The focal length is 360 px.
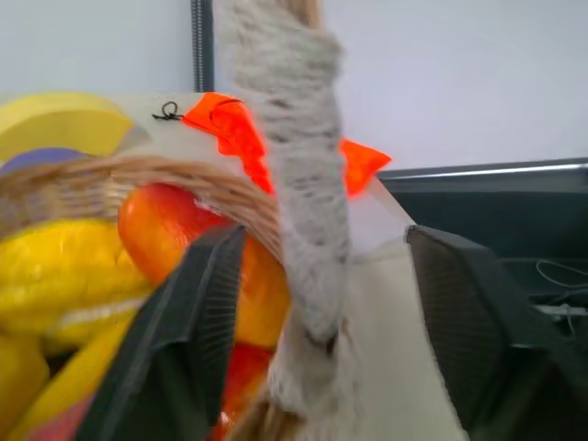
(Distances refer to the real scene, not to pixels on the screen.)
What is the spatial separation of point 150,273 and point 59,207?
85 mm

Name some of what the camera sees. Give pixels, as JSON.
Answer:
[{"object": "handle", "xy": [304, 211]}]

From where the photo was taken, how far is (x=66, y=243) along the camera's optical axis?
0.18 metres

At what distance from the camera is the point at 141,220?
17.6 cm

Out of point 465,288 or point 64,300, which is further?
point 64,300

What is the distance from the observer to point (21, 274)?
0.17 m

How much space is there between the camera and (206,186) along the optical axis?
190 mm

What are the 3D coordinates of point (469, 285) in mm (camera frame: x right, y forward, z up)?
(34, 68, -12)

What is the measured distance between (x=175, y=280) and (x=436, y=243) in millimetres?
58

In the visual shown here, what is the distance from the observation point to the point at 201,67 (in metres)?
0.79

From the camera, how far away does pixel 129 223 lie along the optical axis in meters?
0.18

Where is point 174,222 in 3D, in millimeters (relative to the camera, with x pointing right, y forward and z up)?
(-56, 176, -1)

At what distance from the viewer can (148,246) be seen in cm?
17.5

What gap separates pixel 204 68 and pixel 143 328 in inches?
32.45

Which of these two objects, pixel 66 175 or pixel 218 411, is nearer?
pixel 218 411

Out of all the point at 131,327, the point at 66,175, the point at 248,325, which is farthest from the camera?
the point at 66,175

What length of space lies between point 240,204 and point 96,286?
8.4 centimetres

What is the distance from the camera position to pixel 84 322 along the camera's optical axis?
0.610 feet
